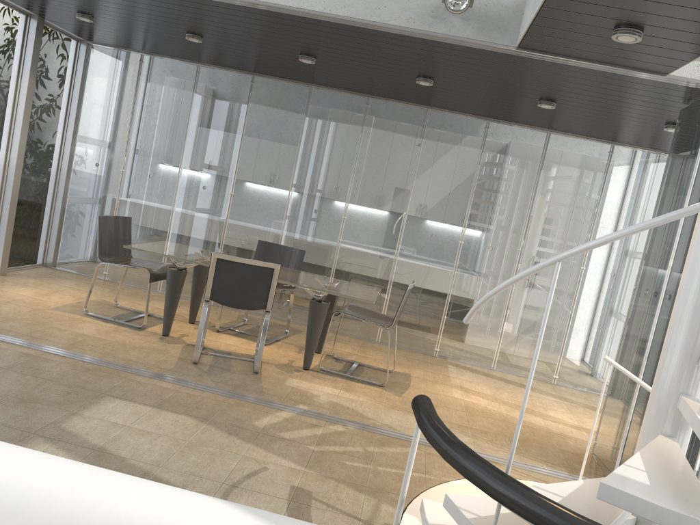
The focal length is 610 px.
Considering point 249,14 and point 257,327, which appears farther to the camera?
point 257,327

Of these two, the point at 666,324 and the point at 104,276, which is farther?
the point at 104,276

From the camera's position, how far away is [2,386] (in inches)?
145

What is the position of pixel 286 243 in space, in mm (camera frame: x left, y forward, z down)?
(728, 6979, -216)

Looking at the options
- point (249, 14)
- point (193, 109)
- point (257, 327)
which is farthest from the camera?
point (193, 109)

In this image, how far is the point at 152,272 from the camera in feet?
18.0

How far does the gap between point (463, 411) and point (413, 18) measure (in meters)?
3.10

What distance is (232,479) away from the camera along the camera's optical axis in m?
3.13

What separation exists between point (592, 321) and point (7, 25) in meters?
6.70

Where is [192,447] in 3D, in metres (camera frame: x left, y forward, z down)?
(0.88, 3.40, 1.04)

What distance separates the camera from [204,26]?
16.6ft

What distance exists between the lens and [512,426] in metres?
4.94

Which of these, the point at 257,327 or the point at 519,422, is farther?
the point at 257,327

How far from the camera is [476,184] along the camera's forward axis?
6634 mm

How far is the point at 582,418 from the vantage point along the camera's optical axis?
5628 millimetres

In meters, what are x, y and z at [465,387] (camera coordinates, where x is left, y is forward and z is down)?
(-1.11, 5.82, 1.20)

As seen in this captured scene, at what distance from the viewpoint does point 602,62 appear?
381 centimetres

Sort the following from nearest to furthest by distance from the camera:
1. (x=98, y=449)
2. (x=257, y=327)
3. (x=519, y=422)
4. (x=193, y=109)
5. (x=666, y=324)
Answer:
1. (x=519, y=422)
2. (x=98, y=449)
3. (x=666, y=324)
4. (x=257, y=327)
5. (x=193, y=109)

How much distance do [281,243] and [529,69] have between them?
11.7 ft

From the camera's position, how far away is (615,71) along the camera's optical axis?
388 centimetres

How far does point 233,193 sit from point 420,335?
268 centimetres

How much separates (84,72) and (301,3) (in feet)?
13.7

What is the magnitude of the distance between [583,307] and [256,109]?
424 cm
